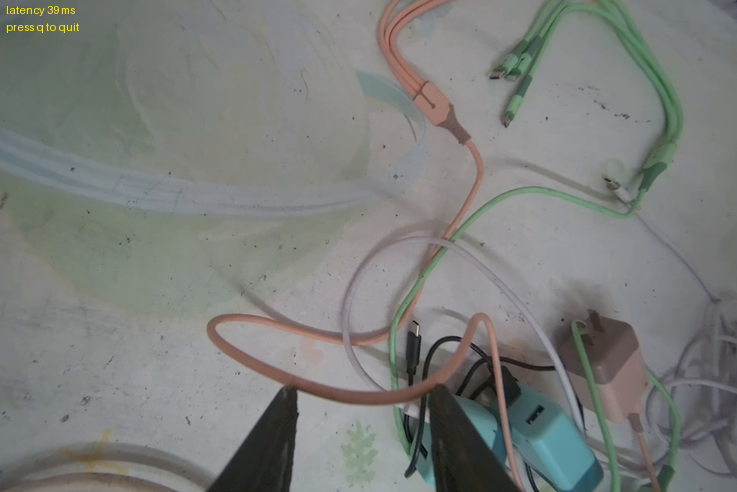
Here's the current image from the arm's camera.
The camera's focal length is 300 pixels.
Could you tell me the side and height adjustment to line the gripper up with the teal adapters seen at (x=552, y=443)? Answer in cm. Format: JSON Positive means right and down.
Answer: {"right_cm": 10.1, "down_cm": 7.5}
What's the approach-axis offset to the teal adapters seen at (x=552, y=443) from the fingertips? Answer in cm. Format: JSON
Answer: {"estimate_cm": 3.2}
